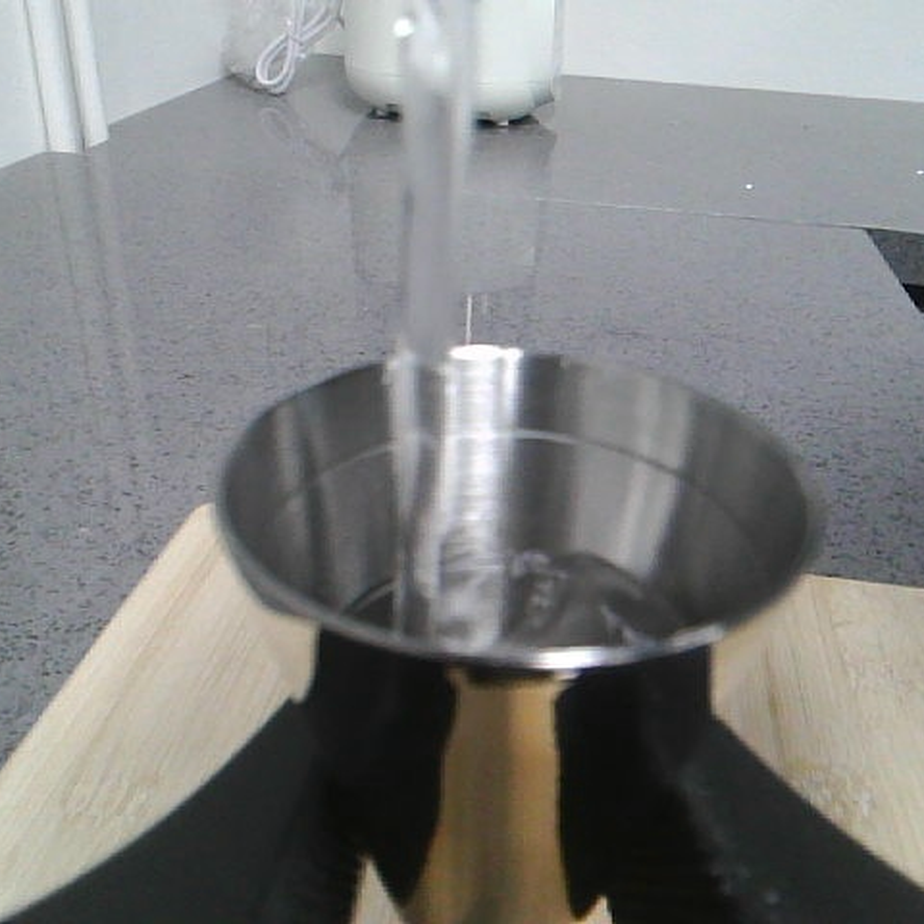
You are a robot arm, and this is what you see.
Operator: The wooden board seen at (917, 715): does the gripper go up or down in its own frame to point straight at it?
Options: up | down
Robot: down
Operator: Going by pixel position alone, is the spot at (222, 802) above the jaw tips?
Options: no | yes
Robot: no
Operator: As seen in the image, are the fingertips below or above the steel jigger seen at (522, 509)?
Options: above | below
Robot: below
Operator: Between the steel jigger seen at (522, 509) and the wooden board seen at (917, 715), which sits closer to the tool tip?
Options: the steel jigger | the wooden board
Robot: the steel jigger
